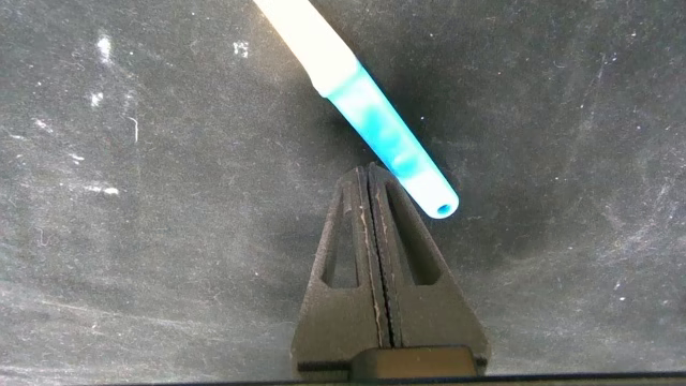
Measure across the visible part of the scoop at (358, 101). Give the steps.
True size ≈ 1.4 cm
Edges: (342, 115), (378, 87)
Size in pixels = sqrt((378 - 342)^2 + (115 - 87)^2) = 46 px
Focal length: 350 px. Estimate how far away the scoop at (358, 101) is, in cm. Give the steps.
Depth = focal length * true size / size in pixels = 350 * 1.4 / 46 = 10.7 cm
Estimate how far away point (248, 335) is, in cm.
17.2
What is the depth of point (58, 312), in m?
0.164
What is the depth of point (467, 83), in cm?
11.2
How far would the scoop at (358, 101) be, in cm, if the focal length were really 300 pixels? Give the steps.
Depth = focal length * true size / size in pixels = 300 * 1.4 / 46 = 9.1 cm
